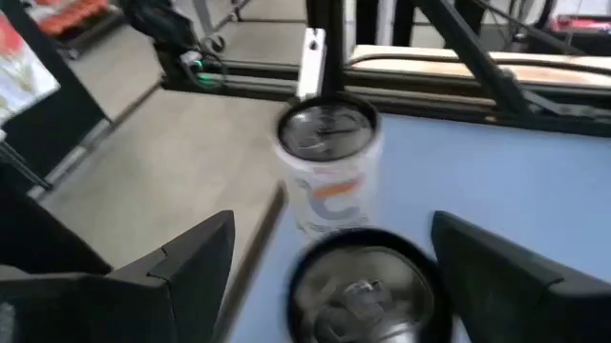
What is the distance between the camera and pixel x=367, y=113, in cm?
16.6 centimetres
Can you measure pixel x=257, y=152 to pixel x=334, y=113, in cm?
140.7 centimetres
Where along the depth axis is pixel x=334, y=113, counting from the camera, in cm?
16.9 centimetres
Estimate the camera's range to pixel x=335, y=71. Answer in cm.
39.5 centimetres
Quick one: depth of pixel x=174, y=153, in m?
1.616 metres
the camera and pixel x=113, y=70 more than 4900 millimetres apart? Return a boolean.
false
